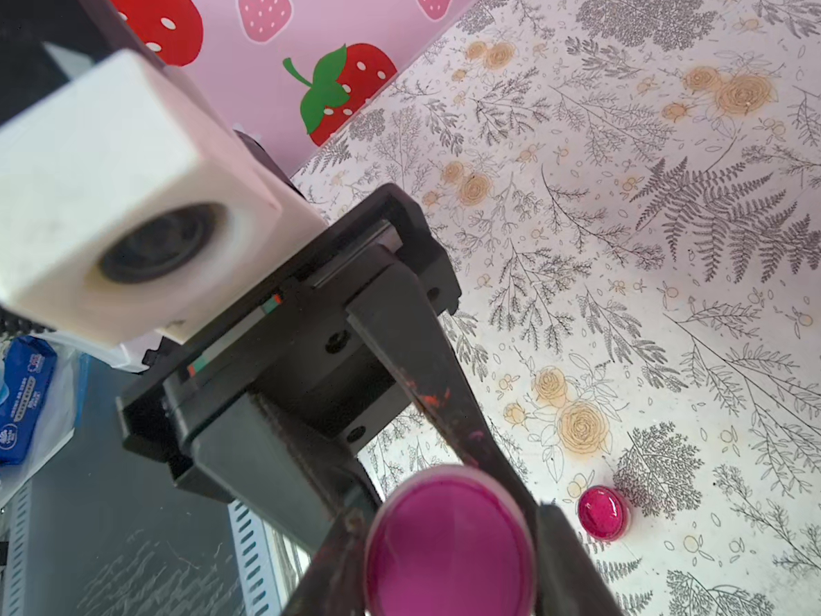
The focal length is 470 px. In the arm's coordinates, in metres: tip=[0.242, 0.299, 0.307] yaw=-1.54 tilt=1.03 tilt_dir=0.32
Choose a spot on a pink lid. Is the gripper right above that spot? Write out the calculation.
Pink lid: at (451, 576)
Going straight down, the gripper lands at: (449, 537)
Error right in the image ≈ 0.006 m
Error up in the image ≈ -0.005 m
Image right, in the arm's axes = (cos(yaw), sin(yaw)) = (cos(-1.54), sin(-1.54)) = (0.031, -1.000)
Image up, in the arm's axes = (-sin(yaw), cos(yaw)) = (1.000, 0.031)
Move = error right × image right + error up × image up = 0.006 × (0.031, -1.000) + (-0.005) × (1.000, 0.031) = (-0.005, -0.006) m
New position = tip + move = (0.242, 0.299) + (-0.005, -0.006) = (0.237, 0.293) m
Length of the move = √((-0.005)² + (-0.006)²) = 0.008 m
Lined up (within 0.02 m)? 0.008 < 0.02, so yes
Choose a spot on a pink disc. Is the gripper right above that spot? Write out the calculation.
Pink disc: at (604, 515)
Going straight down, the gripper lands at: (449, 537)
Error right in the image ≈ -0.009 m (as if seen from straight overhead; perspective puts the point's pixel right of the landing spot)
Error up in the image ≈ 0.017 m
Image right, in the arm's axes = (cos(yaw), sin(yaw)) = (cos(-1.54), sin(-1.54)) = (0.031, -1.000)
Image up, in the arm's axes = (-sin(yaw), cos(yaw)) = (1.000, 0.031)
Move = error right × image right + error up × image up = -0.009 × (0.031, -1.000) + 0.017 × (1.000, 0.031) = (0.017, 0.010) m
New position = tip + move = (0.242, 0.299) + (0.017, 0.010) = (0.259, 0.309) m
Length of the move = √(0.017² + 0.010²) = 0.01972 m
Lined up (within 0.02 m)? 0.01972 < 0.02, so yes
